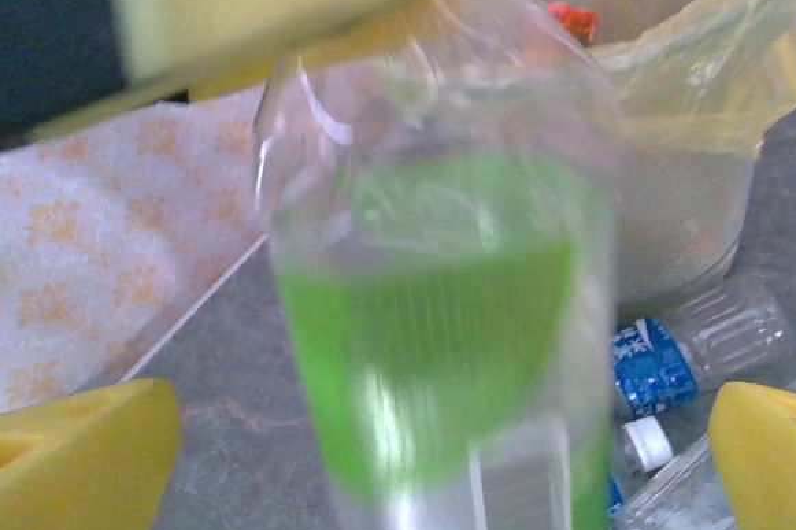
Prompt: Say whether the arm needs to shift left or right to align with the bin at (713, 4).
Response: right

Prompt: My camera shows the bin at (713, 4); should I move up or down in this frame to point straight at it?
Response: up

Prompt: How far into the scene is the bin at (713, 4), counting from the camera?
Response: approximately 22.4 cm

